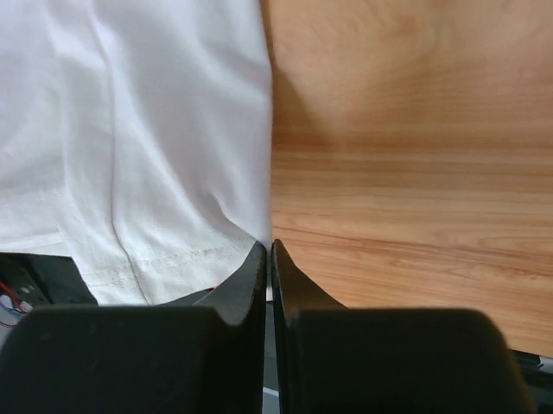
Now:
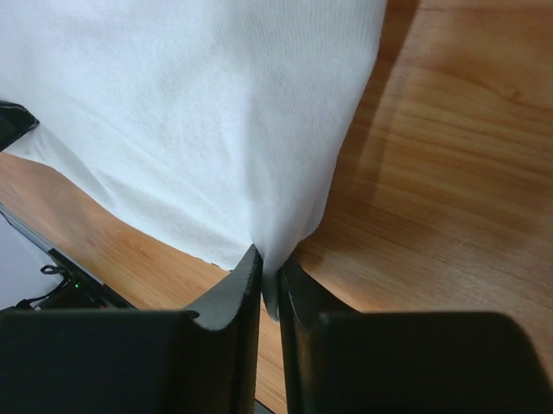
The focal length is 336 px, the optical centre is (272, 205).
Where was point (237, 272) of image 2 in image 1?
on the gripper
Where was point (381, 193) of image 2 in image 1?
moved
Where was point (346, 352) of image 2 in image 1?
on the gripper
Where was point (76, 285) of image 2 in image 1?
out of view
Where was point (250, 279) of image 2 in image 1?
on the gripper
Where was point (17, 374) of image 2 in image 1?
on the gripper
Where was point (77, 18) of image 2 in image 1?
out of view
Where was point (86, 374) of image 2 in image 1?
on the gripper
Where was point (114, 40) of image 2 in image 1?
out of view
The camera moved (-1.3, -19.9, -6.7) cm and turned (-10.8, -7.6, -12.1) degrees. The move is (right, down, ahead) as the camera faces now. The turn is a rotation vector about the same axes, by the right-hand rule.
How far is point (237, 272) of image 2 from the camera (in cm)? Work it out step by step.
Same point in image 1: it moves with the camera, so can't triangulate
Depth ≈ 10.6 cm
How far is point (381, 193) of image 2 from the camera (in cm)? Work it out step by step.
Same point in image 1: it moved, so can't triangulate
Depth ≈ 9.9 cm
